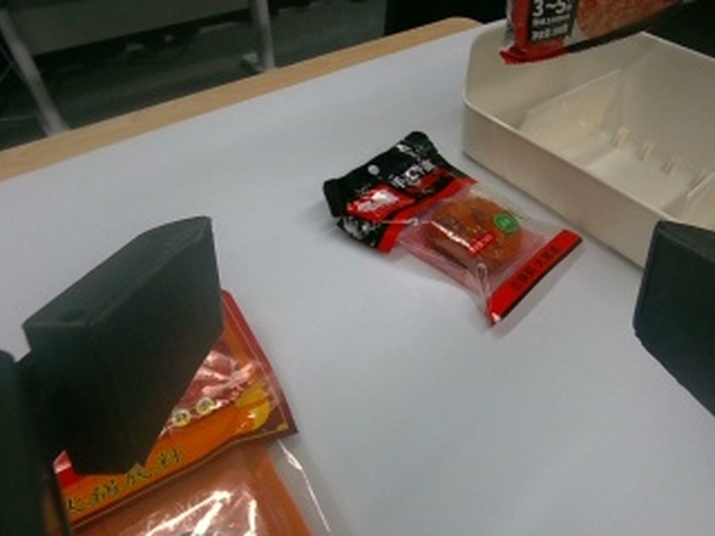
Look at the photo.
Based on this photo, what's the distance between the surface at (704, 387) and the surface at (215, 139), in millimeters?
404 millimeters
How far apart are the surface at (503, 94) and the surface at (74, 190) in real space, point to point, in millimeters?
344 millimeters
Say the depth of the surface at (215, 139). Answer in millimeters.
415 millimeters
